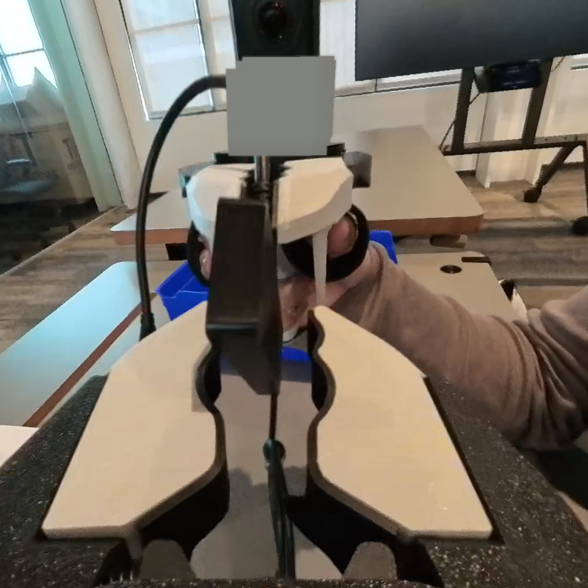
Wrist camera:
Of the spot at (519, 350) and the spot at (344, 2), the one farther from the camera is the spot at (344, 2).
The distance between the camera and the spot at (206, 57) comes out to 13.0 feet.
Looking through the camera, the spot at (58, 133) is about 12.3 feet away.
